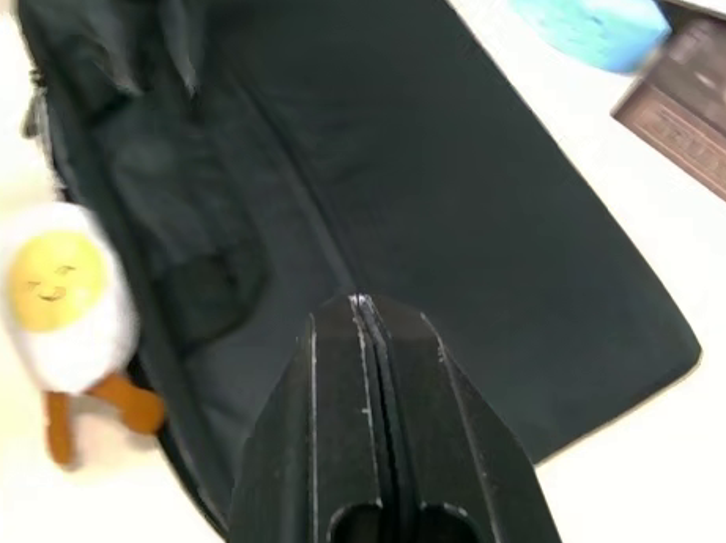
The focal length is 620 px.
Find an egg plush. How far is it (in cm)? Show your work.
Position in the image: (73, 320)
Opposite edges: (16, 347), (134, 307)
Size in pixels = √((134 − 16)² + (347 − 307)²) = 125 px
True size ≈ 5.1 cm
Depth = focal length × true size / size in pixels = 620 × 5.1 / 125 = 25.3 cm
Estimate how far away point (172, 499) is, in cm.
24.8
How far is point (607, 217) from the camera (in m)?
0.360
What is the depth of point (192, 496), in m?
0.249
